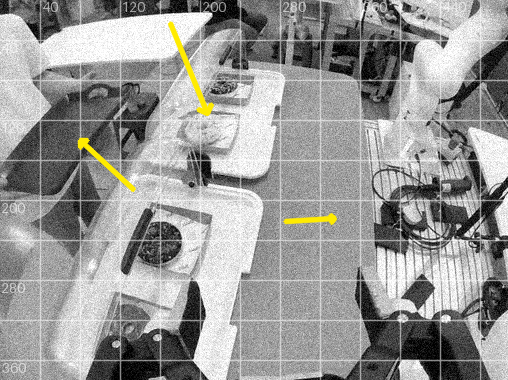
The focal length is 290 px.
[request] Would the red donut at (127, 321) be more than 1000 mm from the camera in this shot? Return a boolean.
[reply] False
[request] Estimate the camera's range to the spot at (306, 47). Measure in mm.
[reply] Relative to the camera, the spot at (306, 47) sits at a depth of 2211 mm.
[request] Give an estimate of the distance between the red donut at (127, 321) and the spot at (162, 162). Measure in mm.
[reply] The actual distance between the red donut at (127, 321) and the spot at (162, 162) is close to 281 mm.
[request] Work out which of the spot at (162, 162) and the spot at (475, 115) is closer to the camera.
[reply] Measured from the camera, the closer of the spot at (162, 162) and the spot at (475, 115) is the spot at (162, 162).
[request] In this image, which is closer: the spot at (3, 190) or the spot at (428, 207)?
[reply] Between the spot at (3, 190) and the spot at (428, 207), the lens is nearest to the spot at (3, 190).
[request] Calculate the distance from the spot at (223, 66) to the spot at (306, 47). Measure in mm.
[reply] The vector from the spot at (223, 66) to the spot at (306, 47) has a length of 1601 mm.
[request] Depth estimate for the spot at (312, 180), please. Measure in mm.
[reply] From the viewpoint of this photo, the spot at (312, 180) is 659 mm away.
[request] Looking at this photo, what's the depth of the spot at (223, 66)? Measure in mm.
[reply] The camera is separated from the spot at (223, 66) by 947 mm.
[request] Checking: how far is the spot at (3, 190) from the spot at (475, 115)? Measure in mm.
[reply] The estimated distance from the spot at (475, 115) to the spot at (3, 190) is 3631 mm.
